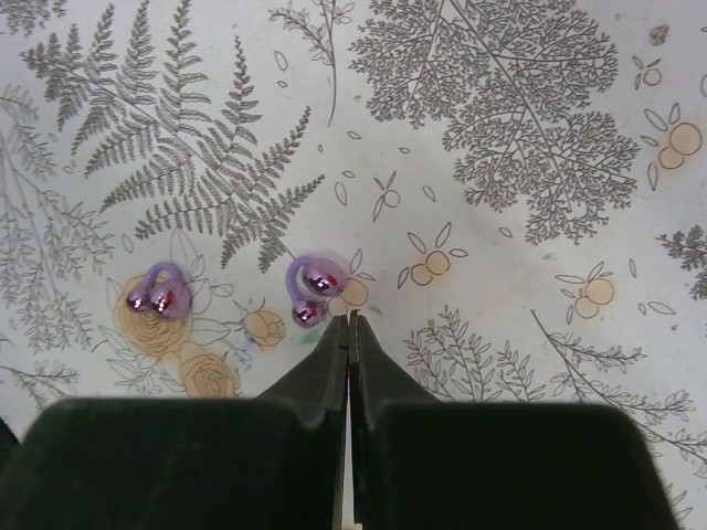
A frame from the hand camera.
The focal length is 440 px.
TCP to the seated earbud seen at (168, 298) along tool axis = 2.9 cm
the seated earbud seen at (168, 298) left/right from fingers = left by 7.9 cm
